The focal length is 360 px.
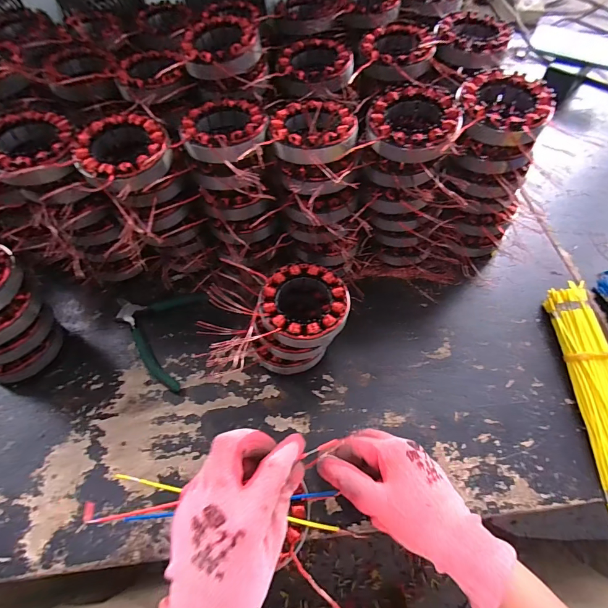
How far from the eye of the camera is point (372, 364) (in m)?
0.41

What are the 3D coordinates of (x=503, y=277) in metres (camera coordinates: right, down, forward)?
(0.259, -0.034, 0.469)

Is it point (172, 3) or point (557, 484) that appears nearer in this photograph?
point (557, 484)

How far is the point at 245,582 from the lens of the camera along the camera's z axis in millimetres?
223

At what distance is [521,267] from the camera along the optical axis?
47.4cm

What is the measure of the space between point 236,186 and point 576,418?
1.373 ft

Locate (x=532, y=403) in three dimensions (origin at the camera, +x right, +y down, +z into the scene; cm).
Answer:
(24.2, 10.5, 38.3)

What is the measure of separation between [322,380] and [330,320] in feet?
0.30

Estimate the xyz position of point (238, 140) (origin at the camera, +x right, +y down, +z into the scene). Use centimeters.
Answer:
(-6.2, -15.4, 34.1)

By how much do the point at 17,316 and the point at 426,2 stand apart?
64.1 cm

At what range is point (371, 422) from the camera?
378 millimetres

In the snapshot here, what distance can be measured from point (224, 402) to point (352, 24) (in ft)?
1.71

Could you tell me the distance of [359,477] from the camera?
0.29 m

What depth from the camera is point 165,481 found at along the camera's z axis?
35.4cm

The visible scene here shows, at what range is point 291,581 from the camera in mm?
757

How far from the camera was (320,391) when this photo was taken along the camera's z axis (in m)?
0.40

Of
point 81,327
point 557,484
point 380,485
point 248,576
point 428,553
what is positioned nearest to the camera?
point 248,576

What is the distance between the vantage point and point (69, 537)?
32.6 cm

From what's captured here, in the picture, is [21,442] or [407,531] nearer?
[407,531]

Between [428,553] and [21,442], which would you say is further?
[21,442]

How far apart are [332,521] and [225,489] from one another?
0.14 m

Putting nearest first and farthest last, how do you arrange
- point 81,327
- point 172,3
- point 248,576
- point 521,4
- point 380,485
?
1. point 248,576
2. point 380,485
3. point 81,327
4. point 172,3
5. point 521,4

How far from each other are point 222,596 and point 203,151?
351mm
